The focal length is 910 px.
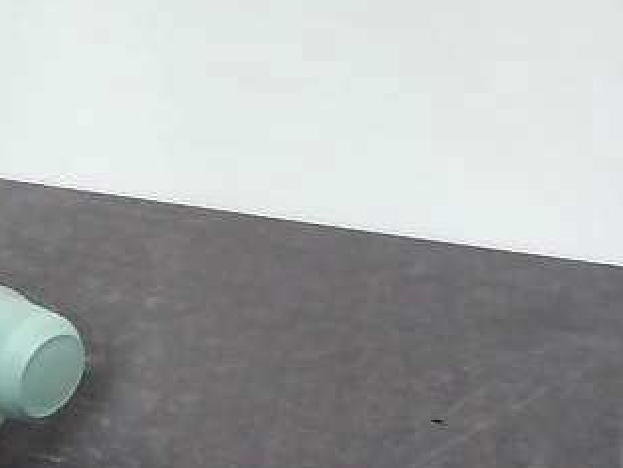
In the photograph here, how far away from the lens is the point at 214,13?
70.1 cm

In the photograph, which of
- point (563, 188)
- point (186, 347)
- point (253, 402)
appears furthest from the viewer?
point (563, 188)

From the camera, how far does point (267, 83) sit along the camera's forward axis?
2.348 ft

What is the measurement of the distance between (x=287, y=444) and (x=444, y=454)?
0.077 metres

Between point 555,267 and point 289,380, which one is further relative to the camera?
point 555,267

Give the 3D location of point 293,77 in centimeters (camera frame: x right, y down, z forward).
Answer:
(-1.4, -12.0, 71.3)

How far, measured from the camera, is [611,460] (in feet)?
1.507

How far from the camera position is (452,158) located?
0.727 meters

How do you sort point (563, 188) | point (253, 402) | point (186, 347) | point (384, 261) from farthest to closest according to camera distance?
point (563, 188), point (384, 261), point (186, 347), point (253, 402)

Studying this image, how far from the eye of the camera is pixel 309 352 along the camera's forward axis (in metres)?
0.524

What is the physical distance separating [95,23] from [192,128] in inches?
4.24

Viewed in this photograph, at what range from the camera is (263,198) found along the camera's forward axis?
0.744 meters

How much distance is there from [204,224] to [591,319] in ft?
0.952

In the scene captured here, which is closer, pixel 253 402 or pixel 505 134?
pixel 253 402

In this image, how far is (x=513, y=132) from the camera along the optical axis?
71.9cm

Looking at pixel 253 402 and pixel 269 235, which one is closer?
pixel 253 402

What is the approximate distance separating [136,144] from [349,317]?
0.260 m

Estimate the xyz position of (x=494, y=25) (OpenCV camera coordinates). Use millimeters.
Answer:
(134, -153, 694)

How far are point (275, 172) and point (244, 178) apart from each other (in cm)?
2.5

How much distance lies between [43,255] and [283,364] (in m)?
0.199

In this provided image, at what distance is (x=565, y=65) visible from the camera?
27.62 inches

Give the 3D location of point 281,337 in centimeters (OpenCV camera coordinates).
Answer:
(-1.8, 6.2, 53.6)

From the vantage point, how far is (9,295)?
258 mm
